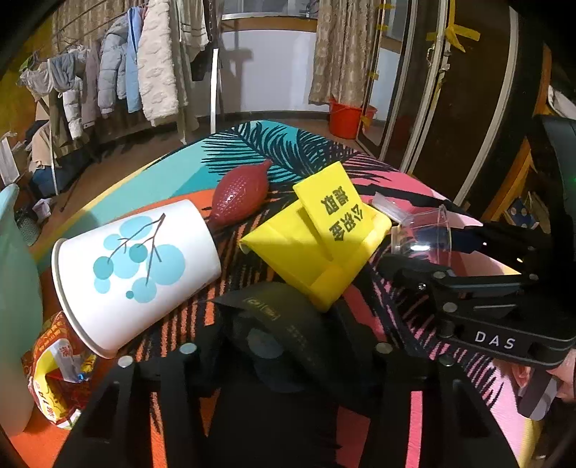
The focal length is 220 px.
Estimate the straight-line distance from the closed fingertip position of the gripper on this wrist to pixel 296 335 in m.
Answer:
0.046

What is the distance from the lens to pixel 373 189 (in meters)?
0.219

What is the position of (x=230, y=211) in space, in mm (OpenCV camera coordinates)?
(-39, -27, 156)

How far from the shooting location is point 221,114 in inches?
52.21

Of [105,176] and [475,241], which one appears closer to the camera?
[475,241]

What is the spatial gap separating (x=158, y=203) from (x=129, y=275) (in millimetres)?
136

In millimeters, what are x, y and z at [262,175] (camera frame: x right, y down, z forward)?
(-18, -60, 172)

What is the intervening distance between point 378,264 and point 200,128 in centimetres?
195.4

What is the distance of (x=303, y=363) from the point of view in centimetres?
8.1

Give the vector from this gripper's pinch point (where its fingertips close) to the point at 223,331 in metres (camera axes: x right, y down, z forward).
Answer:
(-0.027, 0.002, -0.038)

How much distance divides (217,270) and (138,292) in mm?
46

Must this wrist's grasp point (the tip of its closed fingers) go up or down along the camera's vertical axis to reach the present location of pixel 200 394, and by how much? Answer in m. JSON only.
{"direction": "down", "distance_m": 0.017}

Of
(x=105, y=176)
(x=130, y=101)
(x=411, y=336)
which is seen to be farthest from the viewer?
(x=105, y=176)

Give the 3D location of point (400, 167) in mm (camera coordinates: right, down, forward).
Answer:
(587, -417, 954)

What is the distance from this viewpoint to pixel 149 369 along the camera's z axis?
6.3 centimetres

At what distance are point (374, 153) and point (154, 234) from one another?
1.519 metres

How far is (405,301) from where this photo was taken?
0.136 metres

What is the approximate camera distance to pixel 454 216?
0.204 metres

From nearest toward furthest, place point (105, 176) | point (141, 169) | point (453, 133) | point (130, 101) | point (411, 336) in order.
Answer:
point (411, 336)
point (141, 169)
point (453, 133)
point (130, 101)
point (105, 176)

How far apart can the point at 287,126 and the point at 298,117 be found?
1795mm

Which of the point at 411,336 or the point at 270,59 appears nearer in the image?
the point at 411,336

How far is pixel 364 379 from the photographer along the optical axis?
63 millimetres

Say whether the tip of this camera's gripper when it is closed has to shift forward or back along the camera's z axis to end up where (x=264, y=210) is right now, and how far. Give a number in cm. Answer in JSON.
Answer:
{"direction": "forward", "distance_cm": 5.6}

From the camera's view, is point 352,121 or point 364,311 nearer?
point 364,311

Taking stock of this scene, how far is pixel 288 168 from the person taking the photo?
235mm

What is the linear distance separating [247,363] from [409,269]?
0.104 m

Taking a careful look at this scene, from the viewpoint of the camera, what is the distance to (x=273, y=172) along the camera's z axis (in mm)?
228
